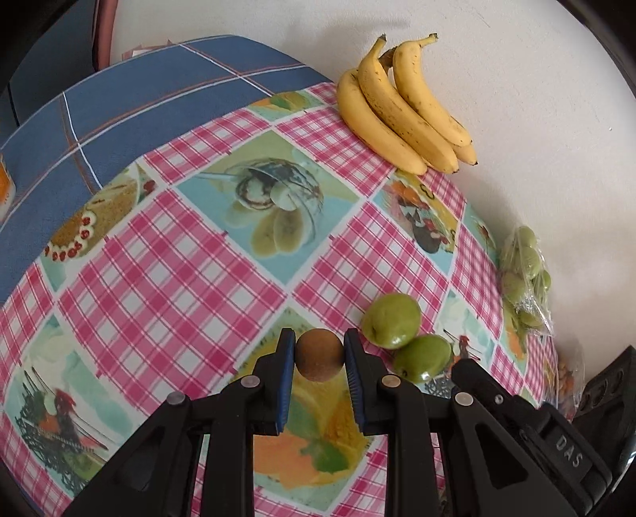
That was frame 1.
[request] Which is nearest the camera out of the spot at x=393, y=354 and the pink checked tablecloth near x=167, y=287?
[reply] the pink checked tablecloth near x=167, y=287
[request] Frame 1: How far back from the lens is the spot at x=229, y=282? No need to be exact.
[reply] approximately 151 millimetres
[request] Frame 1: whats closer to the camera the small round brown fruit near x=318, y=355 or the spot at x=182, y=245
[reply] the small round brown fruit near x=318, y=355
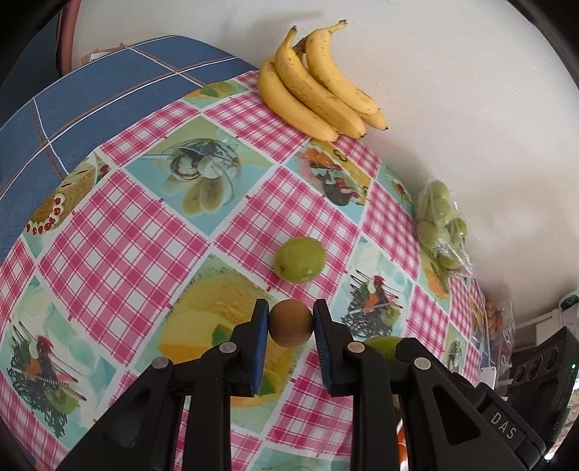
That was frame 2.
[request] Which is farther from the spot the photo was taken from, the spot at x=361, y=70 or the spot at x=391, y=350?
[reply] the spot at x=361, y=70
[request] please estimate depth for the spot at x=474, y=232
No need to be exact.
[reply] approximately 372 millimetres
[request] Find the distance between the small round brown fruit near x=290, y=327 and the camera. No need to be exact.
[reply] approximately 109 millimetres
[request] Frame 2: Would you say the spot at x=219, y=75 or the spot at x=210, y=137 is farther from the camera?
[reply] the spot at x=219, y=75
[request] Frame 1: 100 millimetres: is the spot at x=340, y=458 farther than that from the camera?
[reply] yes
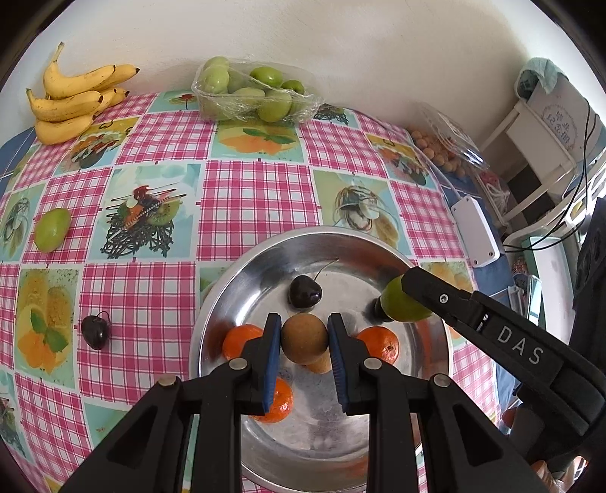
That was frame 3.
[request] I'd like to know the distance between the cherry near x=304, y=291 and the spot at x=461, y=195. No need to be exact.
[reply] approximately 414 millimetres
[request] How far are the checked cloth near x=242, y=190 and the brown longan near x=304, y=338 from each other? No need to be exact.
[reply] approximately 176 millimetres
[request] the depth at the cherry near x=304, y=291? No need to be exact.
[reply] approximately 188 millimetres
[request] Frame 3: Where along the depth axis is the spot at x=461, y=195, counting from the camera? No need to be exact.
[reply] approximately 385 millimetres
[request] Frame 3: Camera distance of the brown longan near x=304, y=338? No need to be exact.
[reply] approximately 110 millimetres
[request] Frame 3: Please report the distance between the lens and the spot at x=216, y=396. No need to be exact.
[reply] approximately 61 millimetres
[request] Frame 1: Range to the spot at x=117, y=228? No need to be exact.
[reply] approximately 128 millimetres
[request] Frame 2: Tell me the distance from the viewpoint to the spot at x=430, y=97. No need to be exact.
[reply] approximately 247 millimetres
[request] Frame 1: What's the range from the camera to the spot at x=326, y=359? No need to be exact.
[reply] approximately 108 millimetres
